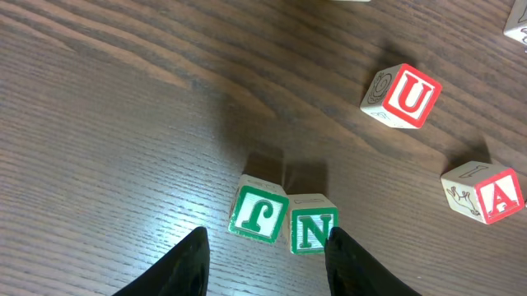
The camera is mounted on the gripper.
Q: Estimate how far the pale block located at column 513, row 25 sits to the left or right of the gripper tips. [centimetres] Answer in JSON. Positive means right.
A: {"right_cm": 17.7}
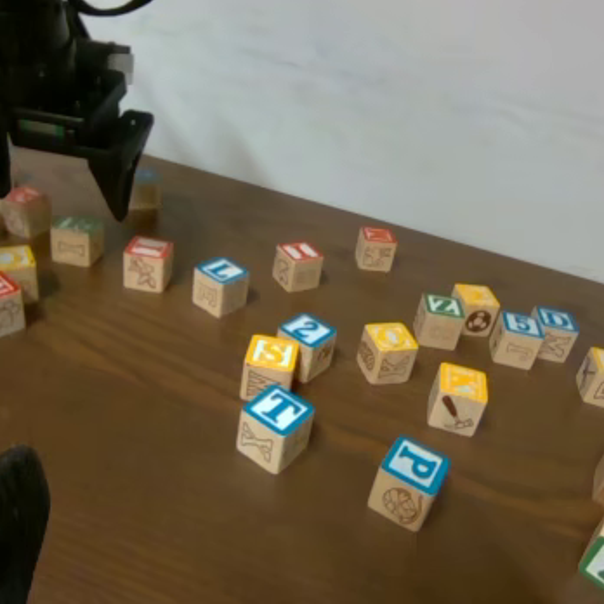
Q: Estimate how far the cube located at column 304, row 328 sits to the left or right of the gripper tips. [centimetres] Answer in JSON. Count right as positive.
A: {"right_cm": -1.5}
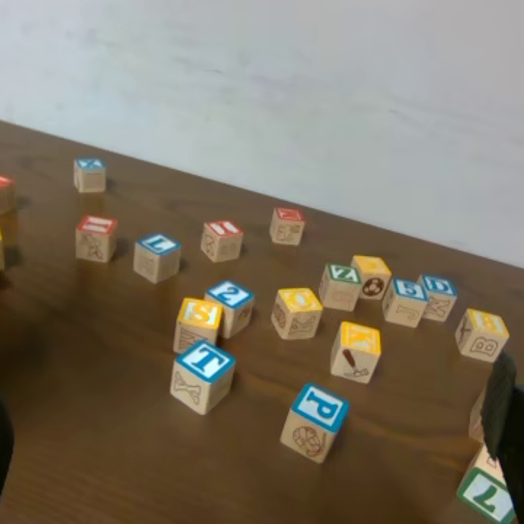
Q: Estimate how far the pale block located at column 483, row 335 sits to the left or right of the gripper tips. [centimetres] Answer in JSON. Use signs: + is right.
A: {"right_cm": 20.3}
